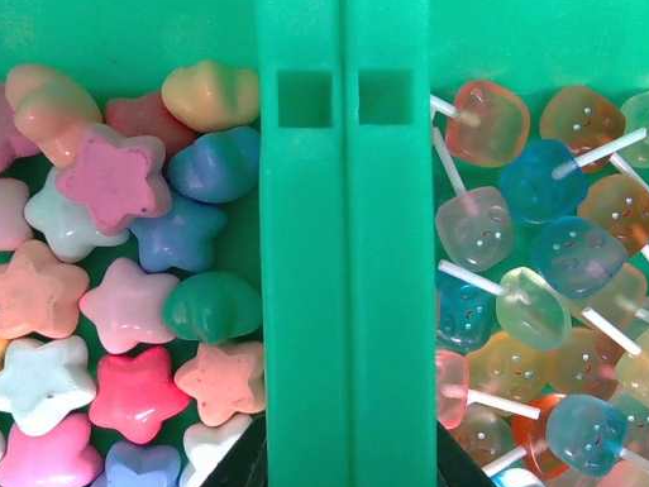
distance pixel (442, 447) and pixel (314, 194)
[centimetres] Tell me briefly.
A string stretched from pixel (442, 447) to pixel (314, 194) would measure 4.5 cm.

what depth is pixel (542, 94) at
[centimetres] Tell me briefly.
Pixel (542, 94) lies at roughly 14.7 cm from the camera.

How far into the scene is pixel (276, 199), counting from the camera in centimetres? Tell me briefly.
From where the picture was taken, pixel (276, 199) is about 6.9 cm away.

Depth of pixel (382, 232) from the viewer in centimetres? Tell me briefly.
The distance between the lens and pixel (382, 232) is 7.0 cm.

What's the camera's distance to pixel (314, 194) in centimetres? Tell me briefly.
Pixel (314, 194) has a depth from the camera of 7.0 cm.

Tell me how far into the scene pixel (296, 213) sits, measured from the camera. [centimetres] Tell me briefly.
The distance from the camera to pixel (296, 213) is 6.9 cm.

